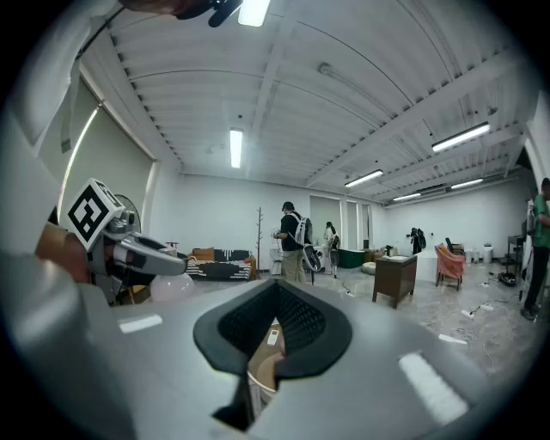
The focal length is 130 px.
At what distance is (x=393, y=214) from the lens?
4644 millimetres

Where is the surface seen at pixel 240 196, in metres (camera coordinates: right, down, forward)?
(-1.048, -0.599, 3.578)

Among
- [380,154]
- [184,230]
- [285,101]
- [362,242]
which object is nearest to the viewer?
[285,101]

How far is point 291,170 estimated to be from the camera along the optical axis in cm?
341.8

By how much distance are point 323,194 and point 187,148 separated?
4.286m

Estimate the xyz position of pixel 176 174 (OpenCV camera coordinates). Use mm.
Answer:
(-2666, -1130, 2855)

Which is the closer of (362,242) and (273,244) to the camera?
(273,244)

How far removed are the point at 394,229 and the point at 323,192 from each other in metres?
3.720

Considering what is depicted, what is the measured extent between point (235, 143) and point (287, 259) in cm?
202.3

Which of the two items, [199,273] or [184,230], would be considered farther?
[184,230]

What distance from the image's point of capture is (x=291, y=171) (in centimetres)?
347.7

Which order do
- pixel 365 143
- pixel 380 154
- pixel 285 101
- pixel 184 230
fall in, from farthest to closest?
pixel 184 230, pixel 380 154, pixel 365 143, pixel 285 101

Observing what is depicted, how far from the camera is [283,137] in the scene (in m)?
2.131

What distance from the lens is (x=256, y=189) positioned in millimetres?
3731

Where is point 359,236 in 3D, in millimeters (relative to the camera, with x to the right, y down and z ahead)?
(3411, 800, 4835)

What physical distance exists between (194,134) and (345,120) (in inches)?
103.15

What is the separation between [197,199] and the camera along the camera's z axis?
3202mm

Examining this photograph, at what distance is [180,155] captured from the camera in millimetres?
2576

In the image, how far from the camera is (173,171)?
2.642m

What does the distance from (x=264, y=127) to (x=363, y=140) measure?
1.790m

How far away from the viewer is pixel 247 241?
352.1 cm

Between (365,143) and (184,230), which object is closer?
(365,143)

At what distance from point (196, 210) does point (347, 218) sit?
5.166 meters
